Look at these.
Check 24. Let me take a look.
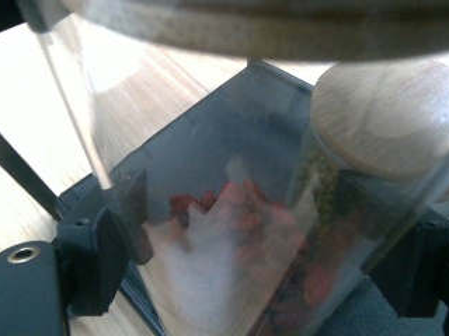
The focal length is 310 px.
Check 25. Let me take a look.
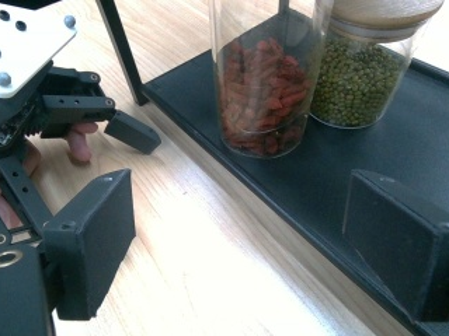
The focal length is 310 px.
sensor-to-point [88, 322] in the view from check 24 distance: 15.9 centimeters
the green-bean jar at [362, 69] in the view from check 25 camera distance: 19.8 centimeters
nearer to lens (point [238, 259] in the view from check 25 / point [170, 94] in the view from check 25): Point [238, 259] in the view from check 25
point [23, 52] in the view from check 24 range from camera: 32.7 centimeters
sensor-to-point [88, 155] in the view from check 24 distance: 22.5 centimeters
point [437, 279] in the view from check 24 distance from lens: 7.3 centimeters
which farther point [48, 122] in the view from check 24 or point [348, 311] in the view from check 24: Point [48, 122] in the view from check 24
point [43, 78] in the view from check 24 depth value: 29.5 centimeters
